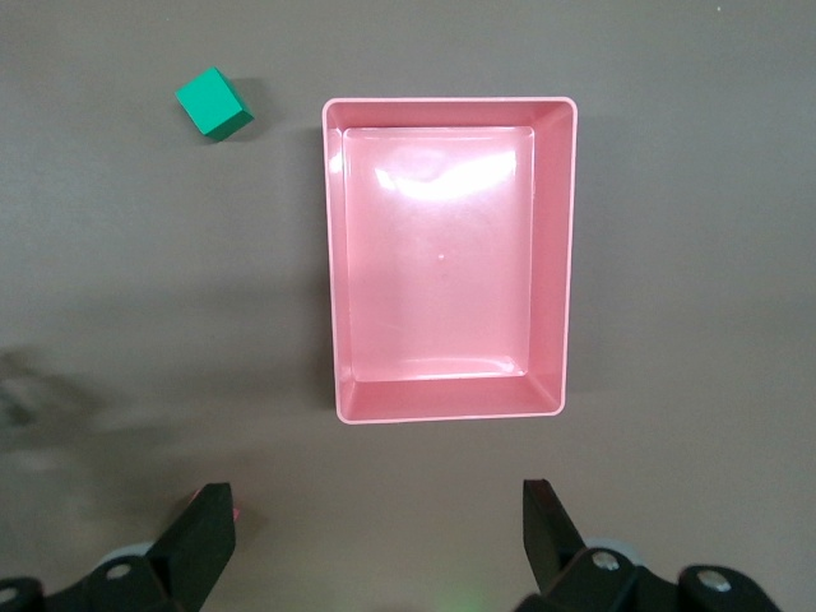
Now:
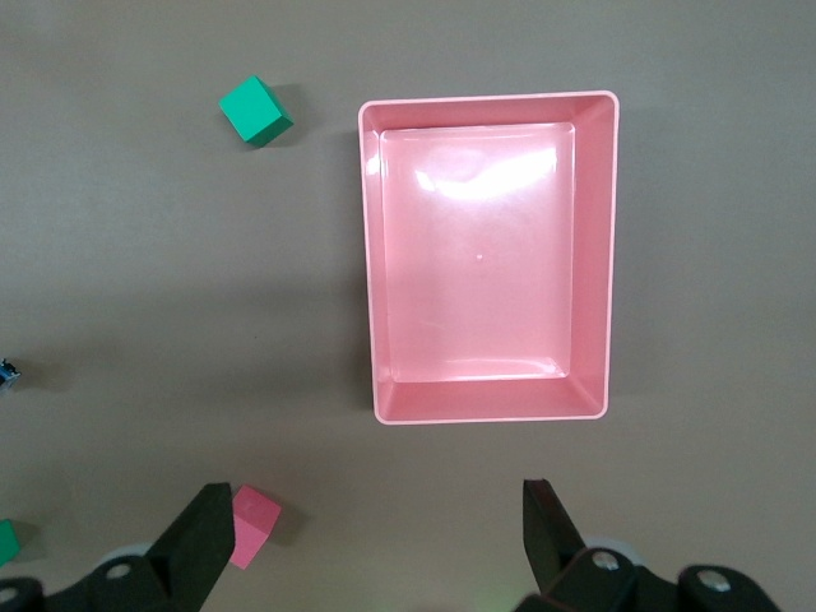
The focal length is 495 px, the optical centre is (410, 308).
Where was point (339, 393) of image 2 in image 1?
[300, 393]
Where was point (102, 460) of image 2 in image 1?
[44, 467]
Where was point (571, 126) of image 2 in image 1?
[531, 131]
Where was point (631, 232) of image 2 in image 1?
[587, 235]
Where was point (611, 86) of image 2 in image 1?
[570, 92]
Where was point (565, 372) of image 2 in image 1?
[523, 371]
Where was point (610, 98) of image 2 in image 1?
[568, 104]
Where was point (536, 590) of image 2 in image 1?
on the gripper
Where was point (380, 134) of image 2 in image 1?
[343, 132]
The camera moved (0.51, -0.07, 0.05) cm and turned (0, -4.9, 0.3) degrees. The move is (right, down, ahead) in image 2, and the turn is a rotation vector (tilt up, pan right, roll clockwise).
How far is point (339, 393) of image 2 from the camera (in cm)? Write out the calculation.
Match in image 1: (300, 393)
Lens distortion: small
With the camera's turn undone = (300, 393) rotated by (0, 4.9, -0.3) degrees = (344, 392)
Disparity in x = 344 - 339 = 5 px, too small to triangulate
Depth by eye ≈ 61.5 cm
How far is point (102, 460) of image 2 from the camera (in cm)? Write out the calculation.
Match in image 1: (44, 467)
Lens distortion: small
With the camera's turn undone = (44, 467) rotated by (0, 4.9, -0.3) degrees = (106, 460)
Disparity in x = 106 - 102 = 4 px, too small to triangulate
Depth by eye ≈ 64.5 cm
